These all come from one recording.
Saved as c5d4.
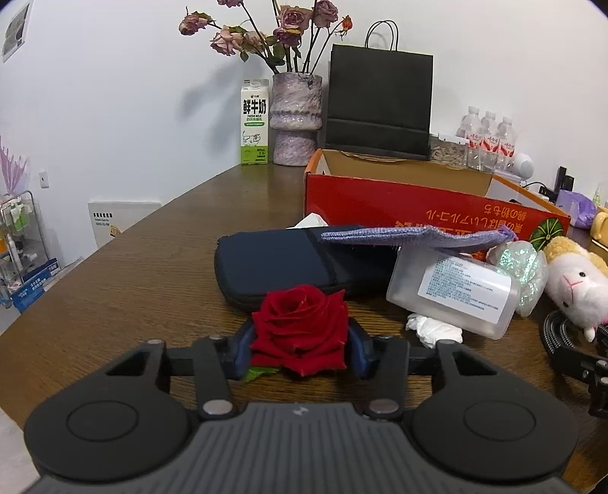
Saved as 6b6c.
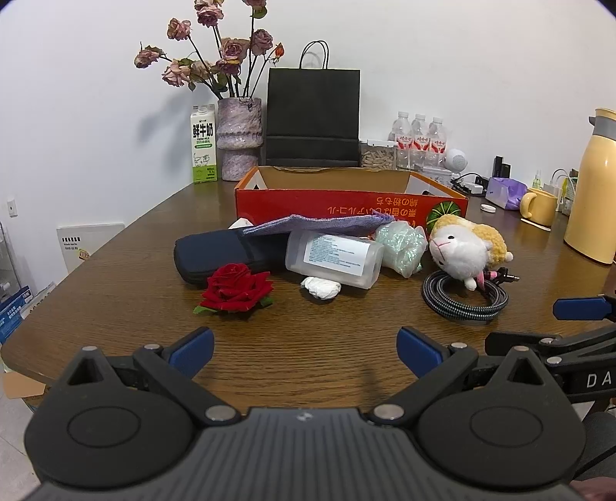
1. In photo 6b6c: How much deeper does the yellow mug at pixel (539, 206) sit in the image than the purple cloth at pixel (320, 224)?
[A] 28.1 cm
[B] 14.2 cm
A
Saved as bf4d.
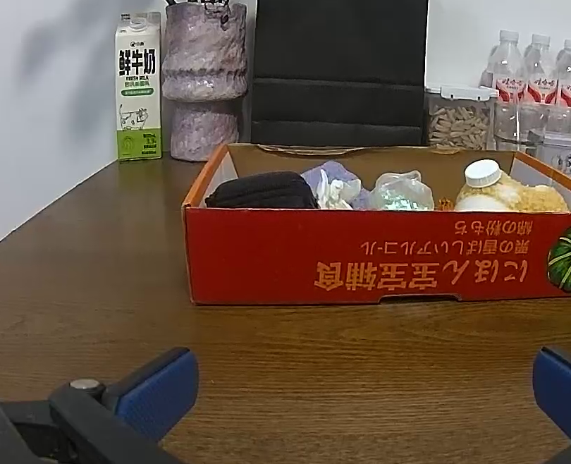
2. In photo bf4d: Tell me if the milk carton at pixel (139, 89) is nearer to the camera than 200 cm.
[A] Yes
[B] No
A
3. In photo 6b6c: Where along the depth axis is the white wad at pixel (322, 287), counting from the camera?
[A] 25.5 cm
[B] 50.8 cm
A
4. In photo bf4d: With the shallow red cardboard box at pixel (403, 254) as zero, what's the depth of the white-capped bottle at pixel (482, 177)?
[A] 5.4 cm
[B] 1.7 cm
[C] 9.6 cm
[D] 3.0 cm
A
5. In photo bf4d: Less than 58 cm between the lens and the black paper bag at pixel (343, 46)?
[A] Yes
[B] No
B
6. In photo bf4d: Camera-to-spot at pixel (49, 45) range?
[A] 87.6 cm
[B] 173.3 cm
A
